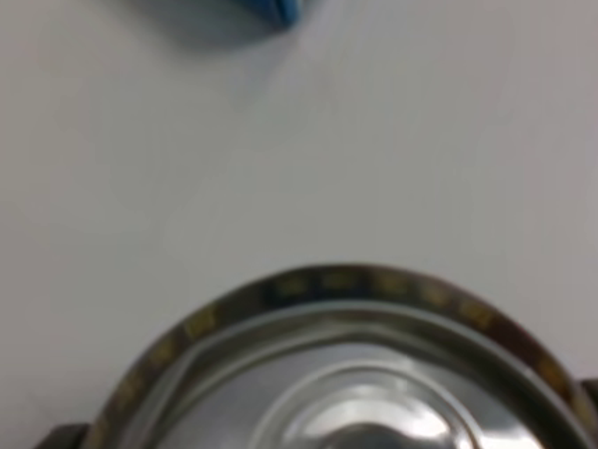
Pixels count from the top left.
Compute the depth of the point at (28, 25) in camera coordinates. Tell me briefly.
Somewhere near 8.9 in.
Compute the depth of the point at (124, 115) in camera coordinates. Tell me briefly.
Somewhere near 8.7 in.
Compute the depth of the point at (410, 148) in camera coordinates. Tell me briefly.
Somewhere near 8.5 in.
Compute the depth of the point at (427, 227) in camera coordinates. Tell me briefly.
Somewhere near 8.4 in.
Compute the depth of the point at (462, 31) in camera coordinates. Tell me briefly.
Somewhere near 8.7 in.
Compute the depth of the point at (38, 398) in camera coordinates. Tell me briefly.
Somewhere near 8.3 in.
